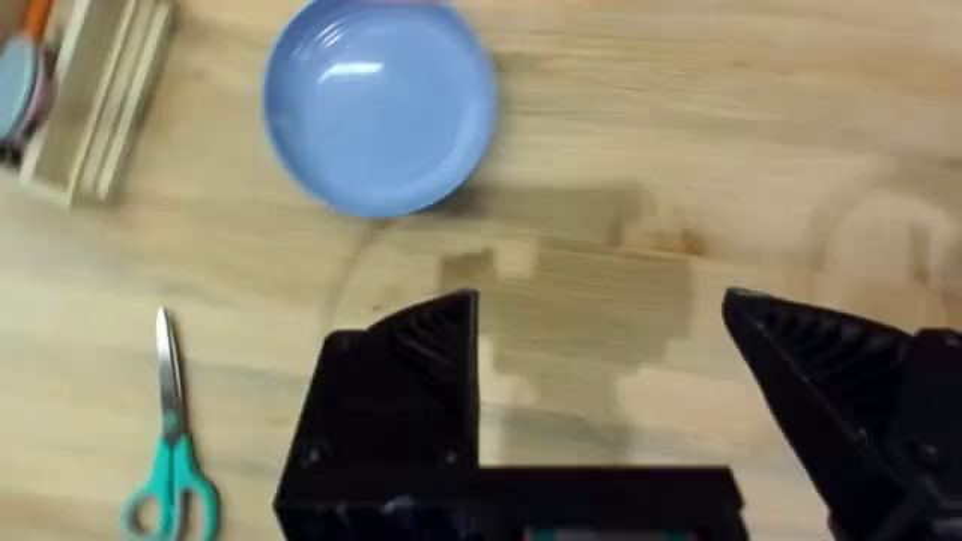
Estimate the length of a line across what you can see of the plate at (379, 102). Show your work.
Real size: about 17.8 cm
Opposite edges: (263, 108), (498, 108)
Size in pixels = 498 - 263 = 235 px
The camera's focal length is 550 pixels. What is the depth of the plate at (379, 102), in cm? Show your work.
Distance from the camera = focal length * real size / size in pixels = 550 * 17.8 / 235 = 41.7 cm
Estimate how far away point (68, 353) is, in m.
0.459
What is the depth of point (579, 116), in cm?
42.7
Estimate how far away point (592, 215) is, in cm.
42.9
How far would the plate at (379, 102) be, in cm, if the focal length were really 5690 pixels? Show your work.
Distance from the camera = focal length * real size / size in pixels = 5690 * 17.8 / 235 = 431.0 cm
